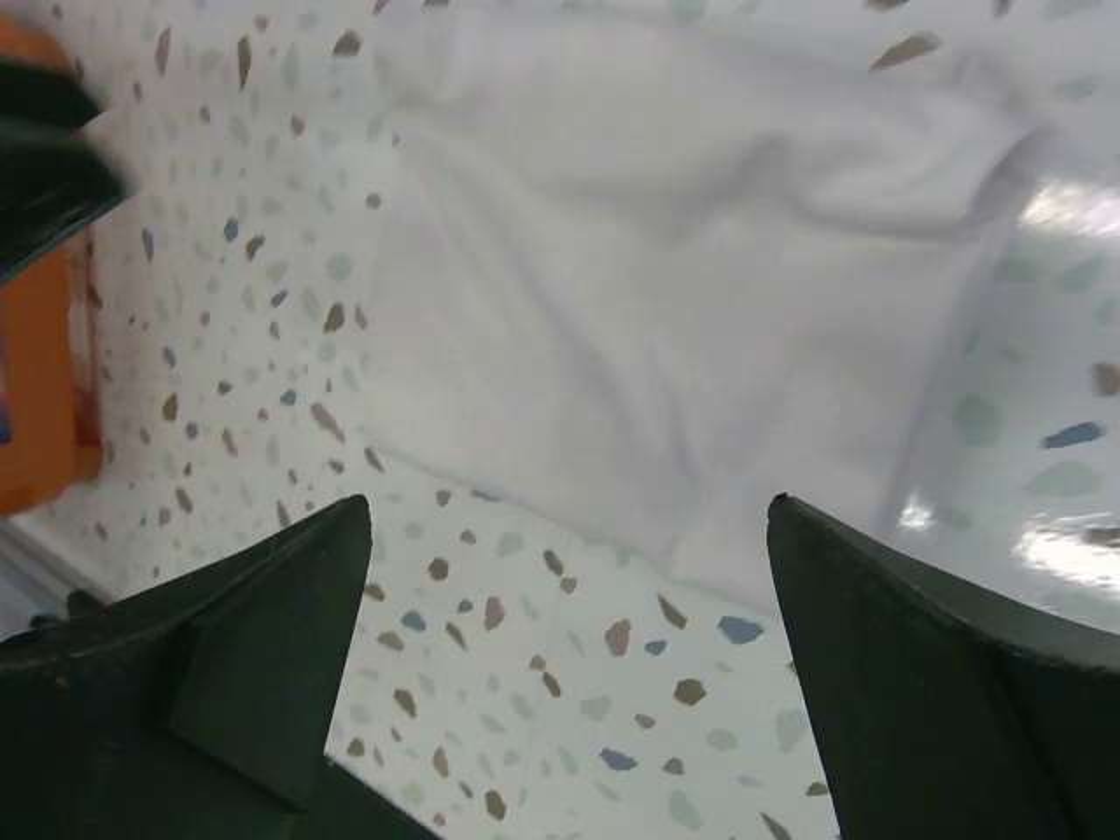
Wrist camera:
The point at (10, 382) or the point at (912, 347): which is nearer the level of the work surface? the point at (912, 347)
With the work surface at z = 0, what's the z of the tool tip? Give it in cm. 13.9 cm
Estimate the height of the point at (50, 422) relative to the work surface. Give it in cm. 3.8 cm
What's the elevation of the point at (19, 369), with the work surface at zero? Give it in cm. 5.4 cm
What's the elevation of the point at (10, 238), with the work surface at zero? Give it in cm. 19.1 cm
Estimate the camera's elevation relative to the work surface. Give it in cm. 26.1 cm
